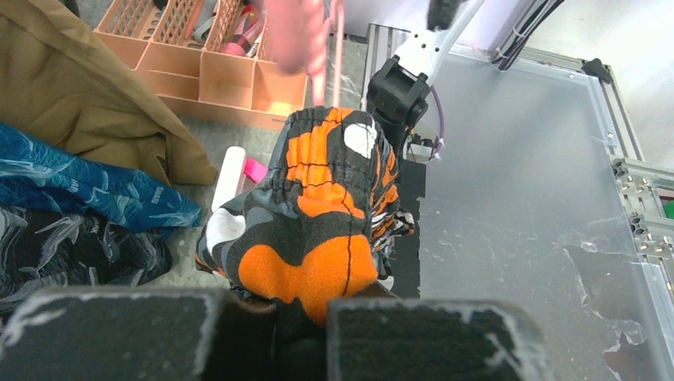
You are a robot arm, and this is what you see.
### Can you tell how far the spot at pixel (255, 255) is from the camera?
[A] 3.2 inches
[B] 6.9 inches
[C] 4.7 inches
A

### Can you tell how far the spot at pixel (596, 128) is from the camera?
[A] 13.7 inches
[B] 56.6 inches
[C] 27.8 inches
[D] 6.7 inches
C

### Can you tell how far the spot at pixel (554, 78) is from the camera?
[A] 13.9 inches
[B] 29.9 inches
B

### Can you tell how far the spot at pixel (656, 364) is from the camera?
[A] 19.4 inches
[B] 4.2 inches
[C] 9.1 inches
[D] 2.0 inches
A

